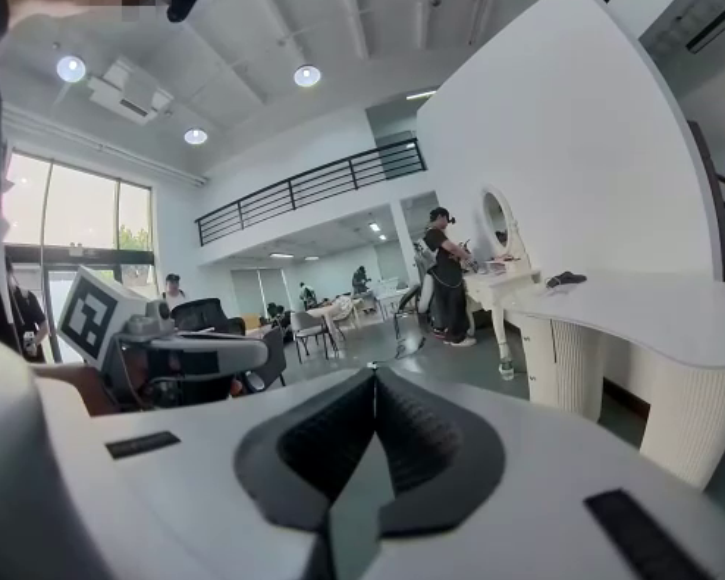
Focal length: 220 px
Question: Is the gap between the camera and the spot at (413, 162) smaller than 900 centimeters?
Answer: yes

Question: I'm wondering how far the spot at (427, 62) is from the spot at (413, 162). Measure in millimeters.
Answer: 2941 millimeters

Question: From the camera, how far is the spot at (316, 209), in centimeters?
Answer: 472.2 centimeters

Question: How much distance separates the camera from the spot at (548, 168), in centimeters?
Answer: 98.5 centimeters

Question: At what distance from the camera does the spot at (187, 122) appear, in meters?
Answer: 4.034 meters

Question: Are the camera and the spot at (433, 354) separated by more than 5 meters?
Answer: no

